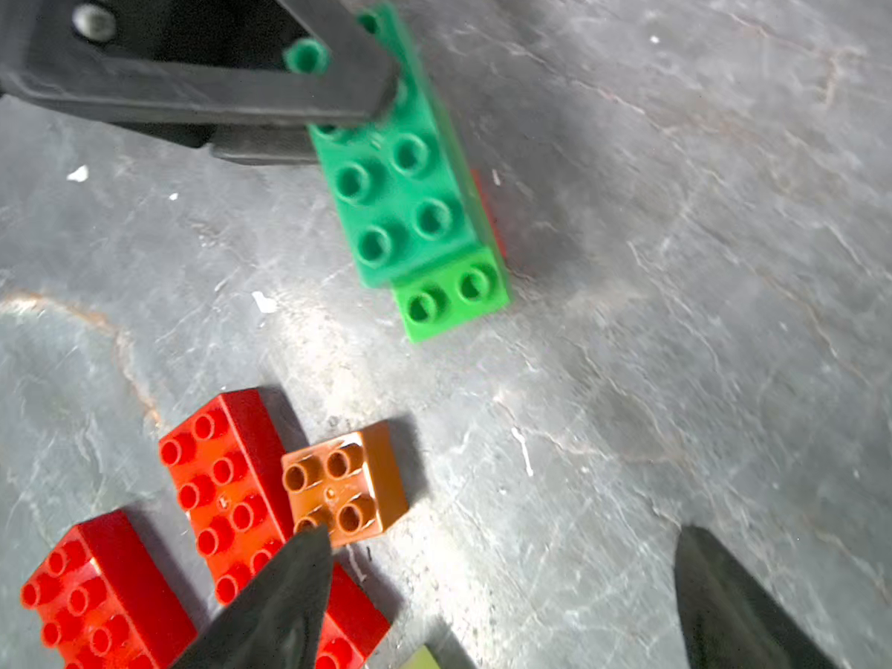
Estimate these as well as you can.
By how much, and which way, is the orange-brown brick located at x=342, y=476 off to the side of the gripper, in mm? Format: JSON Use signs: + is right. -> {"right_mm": -54}
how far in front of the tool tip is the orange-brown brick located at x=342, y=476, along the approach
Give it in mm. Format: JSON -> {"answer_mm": 54}
